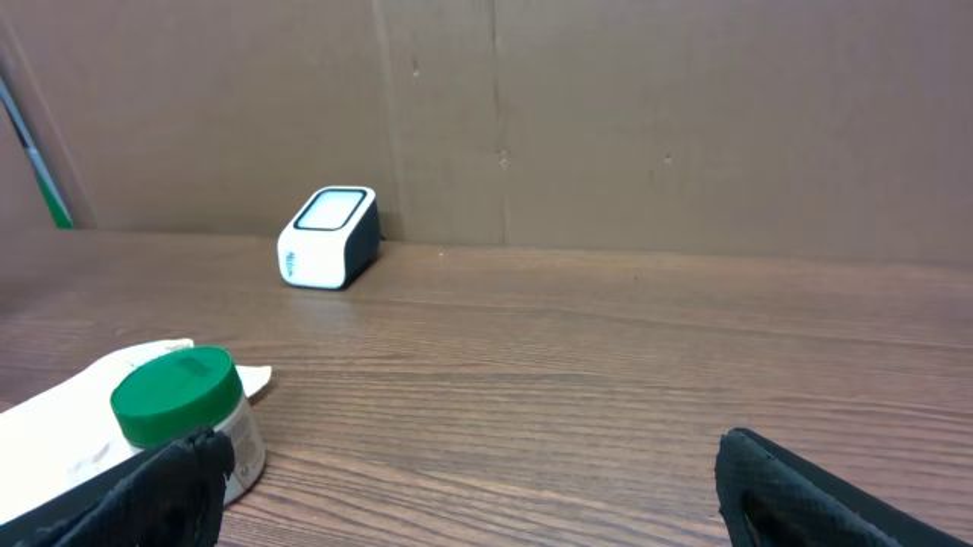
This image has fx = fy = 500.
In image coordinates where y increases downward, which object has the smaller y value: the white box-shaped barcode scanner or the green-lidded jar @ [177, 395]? The white box-shaped barcode scanner
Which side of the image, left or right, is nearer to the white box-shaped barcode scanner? Left
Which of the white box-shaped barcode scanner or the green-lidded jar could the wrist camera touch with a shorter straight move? The green-lidded jar
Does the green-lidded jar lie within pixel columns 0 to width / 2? Yes
